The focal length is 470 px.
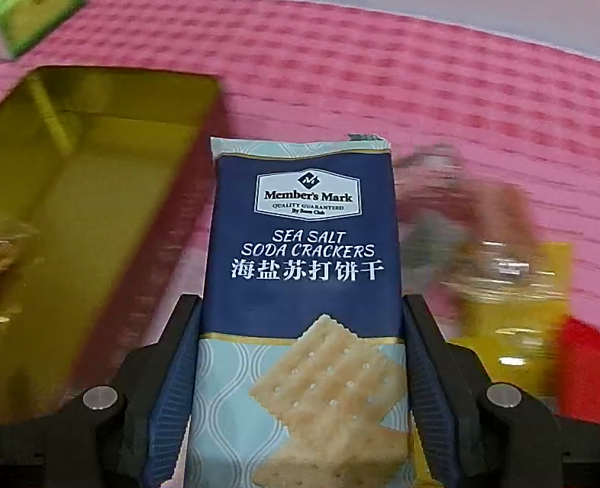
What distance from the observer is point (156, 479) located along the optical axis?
7.5 cm

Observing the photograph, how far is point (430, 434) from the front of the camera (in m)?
0.089

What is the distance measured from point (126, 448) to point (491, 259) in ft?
0.587

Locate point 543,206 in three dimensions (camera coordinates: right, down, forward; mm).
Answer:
(151, -20, 264)

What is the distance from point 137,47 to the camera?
0.394 m

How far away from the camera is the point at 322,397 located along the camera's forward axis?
4.02 inches

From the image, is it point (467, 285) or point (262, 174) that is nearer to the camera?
point (262, 174)

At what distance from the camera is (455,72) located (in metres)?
0.343

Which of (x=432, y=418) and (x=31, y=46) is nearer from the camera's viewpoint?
(x=432, y=418)

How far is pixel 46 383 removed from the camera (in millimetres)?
215

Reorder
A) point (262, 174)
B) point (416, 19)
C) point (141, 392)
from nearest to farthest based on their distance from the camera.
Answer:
1. point (141, 392)
2. point (262, 174)
3. point (416, 19)

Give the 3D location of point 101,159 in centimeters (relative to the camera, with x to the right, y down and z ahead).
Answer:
(-13.9, -5.6, 30.5)

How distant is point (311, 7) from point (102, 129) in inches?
9.25

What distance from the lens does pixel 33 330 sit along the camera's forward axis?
23.3 centimetres

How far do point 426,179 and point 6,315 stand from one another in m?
0.249

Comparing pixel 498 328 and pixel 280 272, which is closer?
pixel 280 272

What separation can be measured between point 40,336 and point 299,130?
21.1 centimetres

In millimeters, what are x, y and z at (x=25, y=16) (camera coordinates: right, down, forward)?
(-296, -233, 396)

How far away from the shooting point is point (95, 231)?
27.1 centimetres

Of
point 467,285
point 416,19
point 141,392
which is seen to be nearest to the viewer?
point 141,392

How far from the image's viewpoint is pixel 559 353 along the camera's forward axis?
0.186 metres

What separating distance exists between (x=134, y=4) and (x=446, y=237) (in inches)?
17.12

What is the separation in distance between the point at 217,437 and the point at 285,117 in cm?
25.9
